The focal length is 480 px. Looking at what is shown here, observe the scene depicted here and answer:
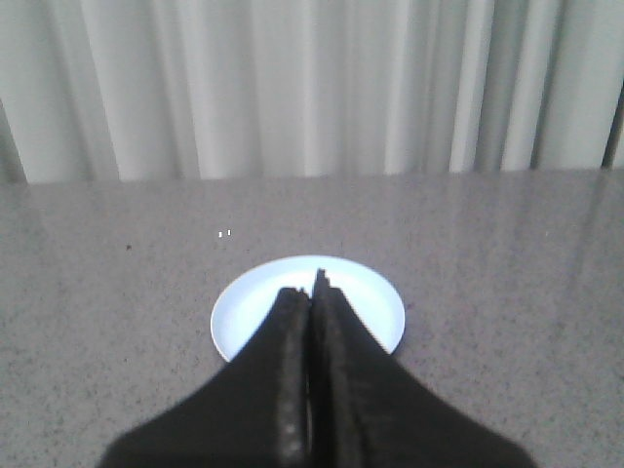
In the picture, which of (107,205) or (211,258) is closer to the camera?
(211,258)

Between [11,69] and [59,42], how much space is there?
0.083 meters

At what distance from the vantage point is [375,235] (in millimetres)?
615

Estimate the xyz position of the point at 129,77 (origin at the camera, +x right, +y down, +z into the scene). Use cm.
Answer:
(-27.2, -20.0, 71.3)

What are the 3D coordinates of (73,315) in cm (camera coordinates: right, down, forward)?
(-24.9, 10.7, 50.1)

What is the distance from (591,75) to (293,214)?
0.491 meters

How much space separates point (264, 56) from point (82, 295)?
1.340 ft

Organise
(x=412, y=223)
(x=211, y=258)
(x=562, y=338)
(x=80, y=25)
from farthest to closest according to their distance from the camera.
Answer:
(x=80, y=25) → (x=412, y=223) → (x=211, y=258) → (x=562, y=338)

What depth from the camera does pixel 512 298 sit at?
1.628 feet

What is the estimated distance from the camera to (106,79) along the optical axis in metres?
0.707

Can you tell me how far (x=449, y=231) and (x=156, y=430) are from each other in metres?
0.588

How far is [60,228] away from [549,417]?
0.620 m

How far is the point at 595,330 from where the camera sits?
1.475 feet

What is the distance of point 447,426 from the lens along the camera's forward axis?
6.5 centimetres

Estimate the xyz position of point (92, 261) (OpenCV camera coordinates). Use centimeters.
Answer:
(-27.0, 6.0, 58.8)

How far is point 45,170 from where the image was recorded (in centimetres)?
79.2

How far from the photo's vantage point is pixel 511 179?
2.443 ft

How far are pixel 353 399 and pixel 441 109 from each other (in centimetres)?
72.6

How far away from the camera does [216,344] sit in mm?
426

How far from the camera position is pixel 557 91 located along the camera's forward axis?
2.454ft

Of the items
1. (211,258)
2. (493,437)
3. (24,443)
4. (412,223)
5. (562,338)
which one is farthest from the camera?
(412,223)

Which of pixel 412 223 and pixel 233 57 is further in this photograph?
pixel 233 57
